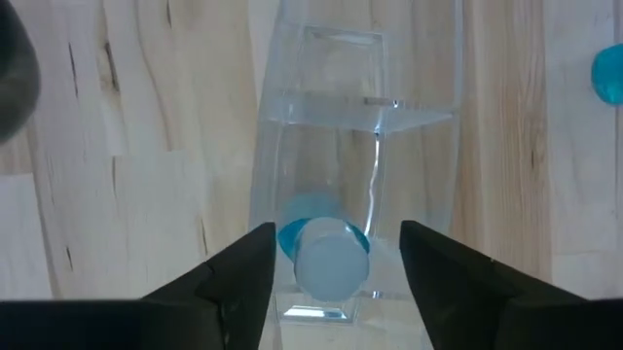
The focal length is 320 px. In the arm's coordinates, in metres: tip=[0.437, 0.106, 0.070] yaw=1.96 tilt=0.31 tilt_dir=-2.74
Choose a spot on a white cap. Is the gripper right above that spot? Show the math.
White cap: pixel (332, 263)
Where the gripper would land: (342, 233)
Offset right in the image ≈ -0.004 m
Offset up in the image ≈ -0.005 m
Image right, in the arm's axes = (cos(yaw), sin(yaw)) = (cos(1.96), sin(1.96)) = (-0.379, 0.925)
Image up, in the arm's axes = (-sin(yaw), cos(yaw)) = (-0.925, -0.379)
Move = offset right * image right + offset up * image up = -0.004 * (-0.379, 0.925) + (-0.005) * (-0.925, -0.379) = (0.006, -0.002) m
Goal = tip + move = (0.437, 0.106) + (0.006, -0.002) = (0.443, 0.104) m
Length of the move = sqrt(0.006^2 + (-0.002)^2) = 0.006 m
Lined up (within 0.02 m)? 0.006 < 0.02, so yes
